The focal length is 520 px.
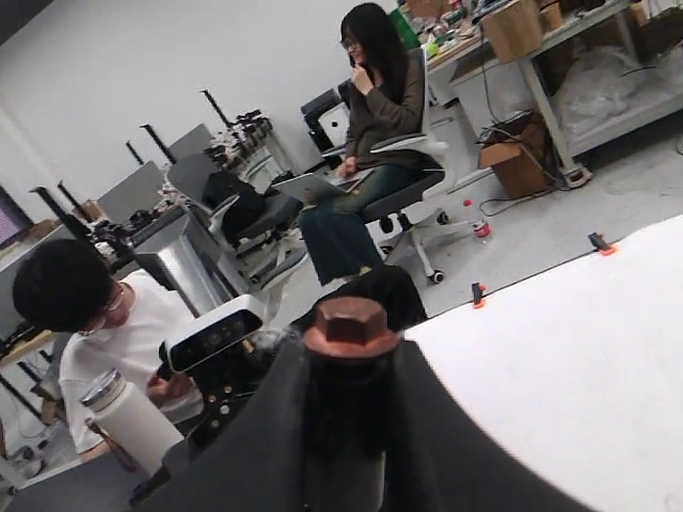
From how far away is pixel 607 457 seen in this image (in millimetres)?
524

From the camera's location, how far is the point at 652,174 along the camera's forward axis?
2253mm

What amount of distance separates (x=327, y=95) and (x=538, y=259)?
2.476 m

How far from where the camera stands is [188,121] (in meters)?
4.415

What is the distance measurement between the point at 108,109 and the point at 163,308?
3.349m

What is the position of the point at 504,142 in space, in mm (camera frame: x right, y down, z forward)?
(802, -465, 2698)

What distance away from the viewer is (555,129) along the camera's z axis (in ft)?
8.365

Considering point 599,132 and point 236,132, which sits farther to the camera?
point 236,132

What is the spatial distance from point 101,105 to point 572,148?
3657 mm

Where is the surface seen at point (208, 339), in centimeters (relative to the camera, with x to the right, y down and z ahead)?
(-9.5, 7.3, 36.8)

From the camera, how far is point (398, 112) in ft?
7.839

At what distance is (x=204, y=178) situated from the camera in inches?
140.76

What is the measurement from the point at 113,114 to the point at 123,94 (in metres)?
0.192

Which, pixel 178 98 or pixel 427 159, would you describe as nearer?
pixel 427 159

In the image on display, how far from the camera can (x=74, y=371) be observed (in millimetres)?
1455

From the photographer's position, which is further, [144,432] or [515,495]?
[144,432]

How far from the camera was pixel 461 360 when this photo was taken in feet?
2.512

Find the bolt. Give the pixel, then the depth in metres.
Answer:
(344, 325), 0.111 metres
